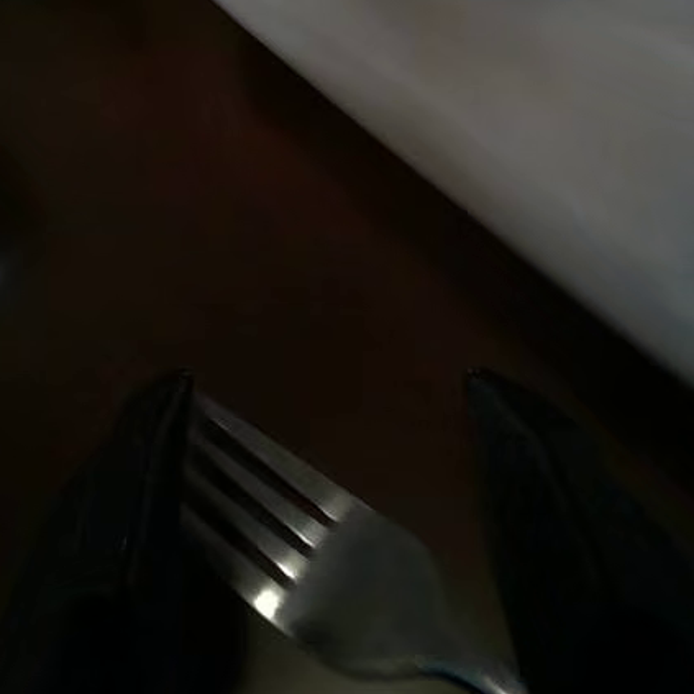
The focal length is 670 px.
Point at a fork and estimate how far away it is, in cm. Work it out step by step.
Location: (340, 558)
Opposite edges: (298, 644), (385, 516)
Apparent span = √((385 - 298)² + (644 - 516)²) = 155 px
True span ≈ 2.3 cm
Distance from the camera = focal length × true span / apparent span = 670 × 2.3 / 155 = 9.9 cm
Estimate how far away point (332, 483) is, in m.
0.108
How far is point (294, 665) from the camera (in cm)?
9.7
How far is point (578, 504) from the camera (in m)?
0.074
